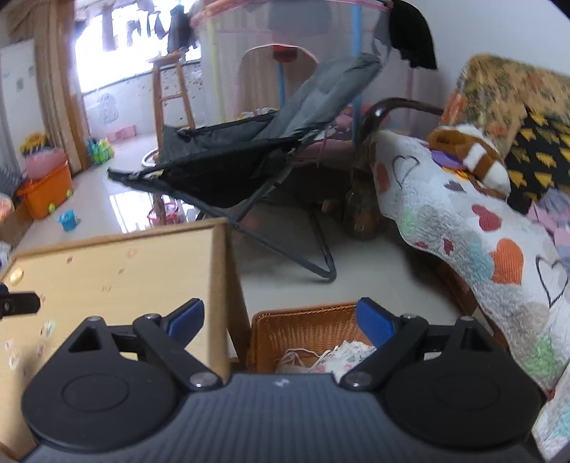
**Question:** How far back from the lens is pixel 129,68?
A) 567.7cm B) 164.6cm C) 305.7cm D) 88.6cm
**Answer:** C)

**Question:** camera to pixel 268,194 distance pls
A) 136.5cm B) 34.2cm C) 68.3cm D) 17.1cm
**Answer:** A)

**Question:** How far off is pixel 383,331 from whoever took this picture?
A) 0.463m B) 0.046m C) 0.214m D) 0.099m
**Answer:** D)

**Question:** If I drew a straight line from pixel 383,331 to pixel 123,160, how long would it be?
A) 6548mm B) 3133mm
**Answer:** B)

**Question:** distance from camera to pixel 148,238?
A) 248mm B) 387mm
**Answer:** B)

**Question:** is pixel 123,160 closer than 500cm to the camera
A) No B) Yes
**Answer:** B)

